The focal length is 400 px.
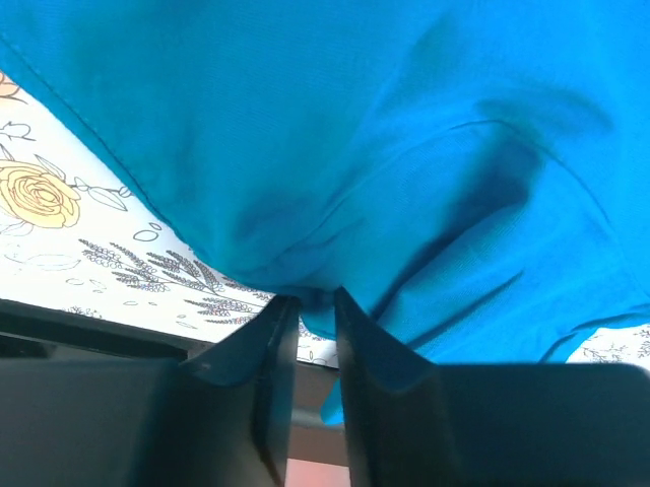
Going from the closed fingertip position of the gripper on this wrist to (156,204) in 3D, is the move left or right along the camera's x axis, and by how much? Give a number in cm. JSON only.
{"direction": "left", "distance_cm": 4.7}

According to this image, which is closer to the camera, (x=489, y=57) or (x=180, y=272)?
(x=489, y=57)

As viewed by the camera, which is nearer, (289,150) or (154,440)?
(154,440)

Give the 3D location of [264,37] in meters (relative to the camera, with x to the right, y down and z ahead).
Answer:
(-0.011, -0.044, 0.083)

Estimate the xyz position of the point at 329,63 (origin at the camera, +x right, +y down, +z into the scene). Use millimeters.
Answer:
(3, -39, 85)

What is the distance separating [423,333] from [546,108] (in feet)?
0.274

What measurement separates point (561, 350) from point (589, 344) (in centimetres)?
2.1

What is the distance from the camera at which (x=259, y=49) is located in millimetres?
85

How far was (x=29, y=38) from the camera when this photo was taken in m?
0.088

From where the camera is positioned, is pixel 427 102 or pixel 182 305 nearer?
pixel 427 102

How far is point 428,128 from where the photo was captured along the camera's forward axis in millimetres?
97

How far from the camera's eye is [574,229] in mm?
110

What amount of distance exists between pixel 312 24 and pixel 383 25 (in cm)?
1.4

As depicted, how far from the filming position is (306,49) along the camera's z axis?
8.4 centimetres

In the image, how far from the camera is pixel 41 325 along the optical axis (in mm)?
170

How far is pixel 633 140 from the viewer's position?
0.098 m

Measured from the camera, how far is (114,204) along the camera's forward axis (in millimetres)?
124

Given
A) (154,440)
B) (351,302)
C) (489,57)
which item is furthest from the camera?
(351,302)

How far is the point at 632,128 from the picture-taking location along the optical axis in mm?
96

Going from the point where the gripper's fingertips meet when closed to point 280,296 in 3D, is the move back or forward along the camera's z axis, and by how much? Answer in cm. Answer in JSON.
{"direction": "back", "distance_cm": 2.1}

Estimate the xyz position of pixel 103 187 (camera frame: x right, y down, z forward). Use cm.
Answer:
(-6.5, -1.8, 11.9)

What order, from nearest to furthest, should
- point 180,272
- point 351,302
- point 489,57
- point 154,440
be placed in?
1. point 154,440
2. point 489,57
3. point 351,302
4. point 180,272

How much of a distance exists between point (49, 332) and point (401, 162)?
0.549 ft

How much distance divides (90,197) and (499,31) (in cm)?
11.8

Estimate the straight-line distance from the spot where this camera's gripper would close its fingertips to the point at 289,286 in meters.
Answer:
0.014

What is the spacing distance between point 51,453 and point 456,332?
0.130m

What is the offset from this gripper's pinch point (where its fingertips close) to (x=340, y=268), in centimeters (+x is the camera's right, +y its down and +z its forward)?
(0.9, -1.1, -1.8)
